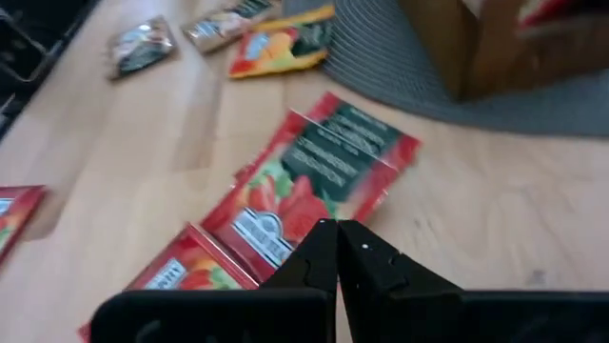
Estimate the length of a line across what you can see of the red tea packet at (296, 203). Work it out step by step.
True size ≈ 7.5 cm
Endpoints: (245, 267), (347, 141)
Size in the image = √((347 − 245)² + (267 − 141)²) = 162 px
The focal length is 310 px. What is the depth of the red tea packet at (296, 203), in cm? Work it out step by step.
Depth = focal length × true size ÷ size in the image = 310 × 7.5 ÷ 162 = 14.4 cm
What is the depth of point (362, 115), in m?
0.17
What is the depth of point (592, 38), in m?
0.14
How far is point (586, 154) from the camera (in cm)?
13.5
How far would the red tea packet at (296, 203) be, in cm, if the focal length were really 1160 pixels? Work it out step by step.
Depth = focal length × true size ÷ size in the image = 1160 × 7.5 ÷ 162 = 53.7 cm
